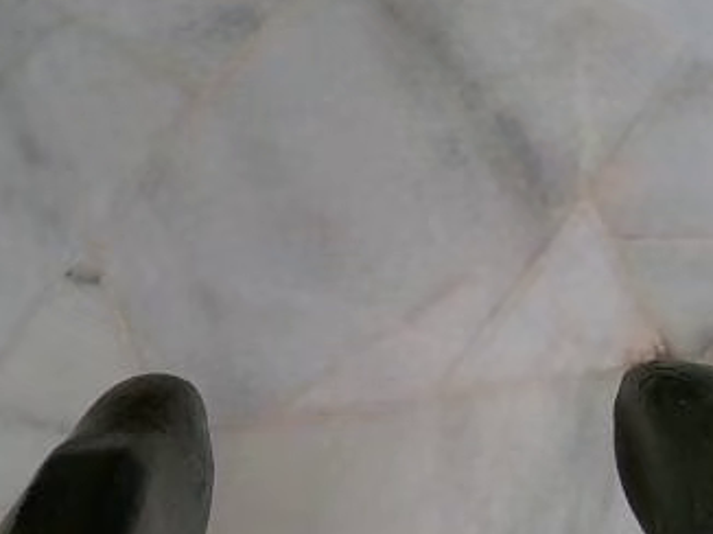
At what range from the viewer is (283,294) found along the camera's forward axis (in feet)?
2.302

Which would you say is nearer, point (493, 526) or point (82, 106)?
point (493, 526)

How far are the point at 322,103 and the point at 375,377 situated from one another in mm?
234

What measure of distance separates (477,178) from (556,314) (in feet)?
0.409

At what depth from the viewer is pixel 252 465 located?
2.185 feet

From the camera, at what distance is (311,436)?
0.667m

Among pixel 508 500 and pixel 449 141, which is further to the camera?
pixel 449 141

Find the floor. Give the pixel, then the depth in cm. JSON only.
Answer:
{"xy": [348, 149], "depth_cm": 73.0}

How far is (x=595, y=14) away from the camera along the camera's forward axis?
74.1cm

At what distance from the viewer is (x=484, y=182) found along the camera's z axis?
70.9 cm

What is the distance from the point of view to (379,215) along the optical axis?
27.98 inches

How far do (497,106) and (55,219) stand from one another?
0.379 metres

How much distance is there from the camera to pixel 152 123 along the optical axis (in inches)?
29.88

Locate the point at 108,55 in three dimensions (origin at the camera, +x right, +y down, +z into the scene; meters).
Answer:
(-0.219, -0.185, 0.787)

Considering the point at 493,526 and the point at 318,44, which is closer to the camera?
the point at 493,526

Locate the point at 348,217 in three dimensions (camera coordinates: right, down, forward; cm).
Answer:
(-0.6, -3.8, 71.4)

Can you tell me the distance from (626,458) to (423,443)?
1.857 ft

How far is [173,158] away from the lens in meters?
0.747
